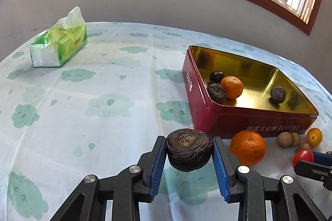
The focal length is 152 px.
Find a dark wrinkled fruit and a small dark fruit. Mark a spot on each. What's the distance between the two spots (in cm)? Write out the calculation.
Dark wrinkled fruit: pixel (189, 149), depth ≈ 10.8 cm
Small dark fruit: pixel (216, 76), depth ≈ 26.8 cm
Gap in the image plane ≈ 9.4 cm
Depth gap = 26.8 − 10.8 = 16.0 cm
Distance = √(gap in the image plane² + depth gap²) = √(9.4² + 16.0²) = 18.6 cm
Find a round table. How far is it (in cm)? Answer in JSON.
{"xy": [76, 106], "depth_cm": 16.0}
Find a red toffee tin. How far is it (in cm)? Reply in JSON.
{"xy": [249, 121], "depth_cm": 16.8}
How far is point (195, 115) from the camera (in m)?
0.189
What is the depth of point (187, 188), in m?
0.124
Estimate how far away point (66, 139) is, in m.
0.122
